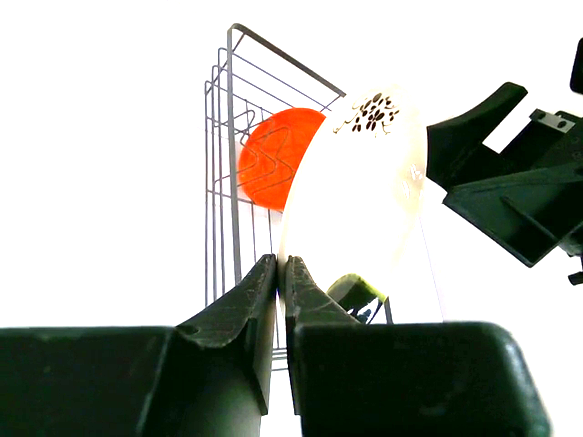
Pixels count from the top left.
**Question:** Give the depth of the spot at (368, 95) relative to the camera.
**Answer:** It's about 16.0 centimetres away.

